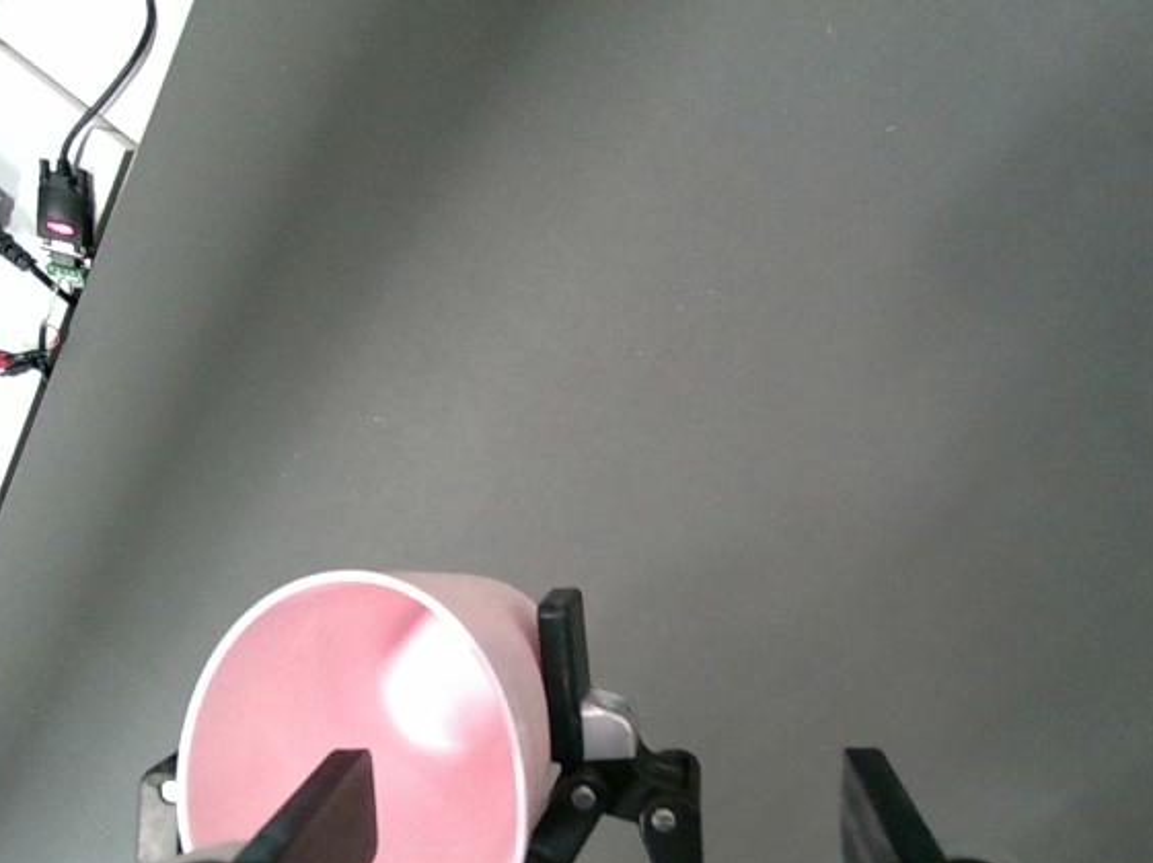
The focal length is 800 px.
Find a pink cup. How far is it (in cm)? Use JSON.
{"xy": [414, 668], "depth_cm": 22.8}
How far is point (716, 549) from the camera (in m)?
0.584
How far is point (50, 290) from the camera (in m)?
0.612
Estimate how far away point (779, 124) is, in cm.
47.4
